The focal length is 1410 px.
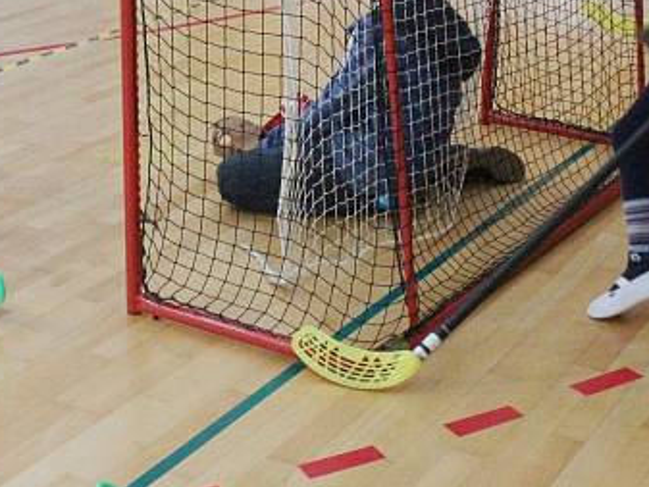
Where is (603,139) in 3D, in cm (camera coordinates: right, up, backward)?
(80, 30, -416)

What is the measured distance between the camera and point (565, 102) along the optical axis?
4.44 metres

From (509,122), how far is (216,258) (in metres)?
1.26

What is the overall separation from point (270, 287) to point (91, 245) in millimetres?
507

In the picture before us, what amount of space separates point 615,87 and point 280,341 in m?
2.05

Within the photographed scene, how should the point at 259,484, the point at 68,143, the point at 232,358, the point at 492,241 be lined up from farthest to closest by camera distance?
the point at 68,143 > the point at 492,241 > the point at 232,358 > the point at 259,484

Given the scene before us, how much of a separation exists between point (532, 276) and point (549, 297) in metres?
0.12

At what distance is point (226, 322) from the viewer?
2.97 m

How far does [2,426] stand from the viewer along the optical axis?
102 inches

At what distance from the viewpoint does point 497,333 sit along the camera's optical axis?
302 cm

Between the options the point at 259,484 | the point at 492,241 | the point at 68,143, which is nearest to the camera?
the point at 259,484

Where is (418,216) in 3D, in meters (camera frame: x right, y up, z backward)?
(0.24, 0.07, -3.60)

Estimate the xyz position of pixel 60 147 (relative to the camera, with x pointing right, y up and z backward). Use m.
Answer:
(-0.79, 0.29, -4.16)

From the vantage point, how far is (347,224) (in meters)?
3.56

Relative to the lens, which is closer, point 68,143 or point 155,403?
point 155,403

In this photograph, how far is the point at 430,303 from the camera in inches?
123

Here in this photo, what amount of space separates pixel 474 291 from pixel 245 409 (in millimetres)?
582

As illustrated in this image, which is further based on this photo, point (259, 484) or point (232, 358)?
point (232, 358)

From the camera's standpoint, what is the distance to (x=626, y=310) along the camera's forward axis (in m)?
3.08

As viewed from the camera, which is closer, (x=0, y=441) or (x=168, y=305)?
(x=0, y=441)

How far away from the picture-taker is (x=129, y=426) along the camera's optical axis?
2.60m

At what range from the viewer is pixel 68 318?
3.05 meters

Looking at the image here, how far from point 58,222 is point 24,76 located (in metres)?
1.51
